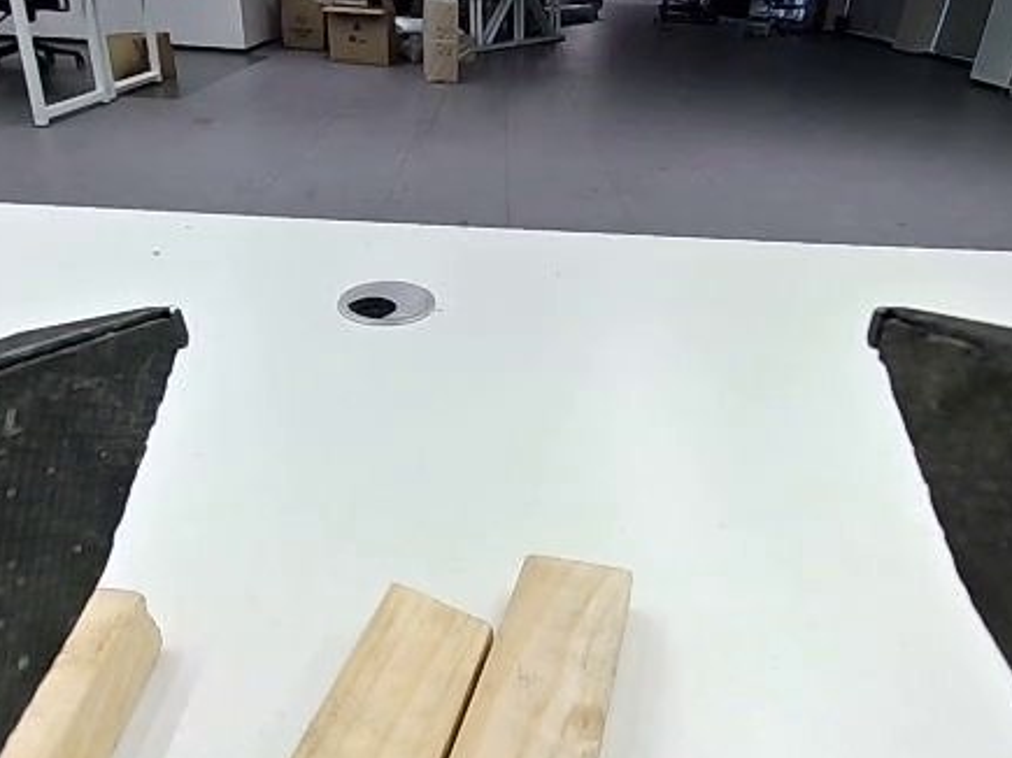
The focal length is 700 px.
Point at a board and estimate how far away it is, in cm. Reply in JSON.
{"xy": [529, 740], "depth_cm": 18.2}
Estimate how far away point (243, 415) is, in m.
0.326
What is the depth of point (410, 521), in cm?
27.3
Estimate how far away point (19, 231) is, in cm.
49.2
